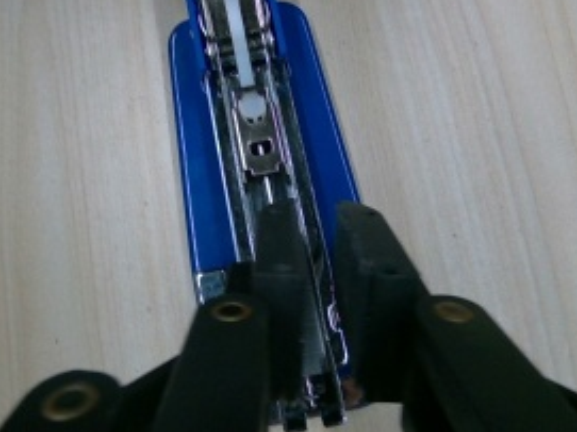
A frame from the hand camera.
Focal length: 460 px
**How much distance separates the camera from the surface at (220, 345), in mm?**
Somewhere near 64 mm.

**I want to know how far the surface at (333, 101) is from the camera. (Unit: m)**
Looks like 0.161 m.

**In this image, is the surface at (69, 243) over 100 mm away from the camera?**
Yes

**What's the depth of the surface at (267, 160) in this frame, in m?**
Approximately 0.129 m.

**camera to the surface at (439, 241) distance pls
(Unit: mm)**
I'd say 155 mm.

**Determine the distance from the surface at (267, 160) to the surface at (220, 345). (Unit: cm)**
Close to 7.4 cm.

